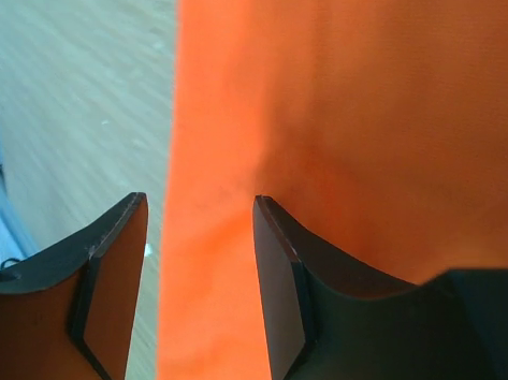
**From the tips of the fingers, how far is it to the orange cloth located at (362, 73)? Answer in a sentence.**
The orange cloth located at (362, 73) is located 0.069 metres from the end effector's fingertips.

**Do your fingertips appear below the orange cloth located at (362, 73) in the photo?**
Yes.

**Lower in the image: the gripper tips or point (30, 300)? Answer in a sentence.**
In the image, point (30, 300) appears lower than the gripper tips.

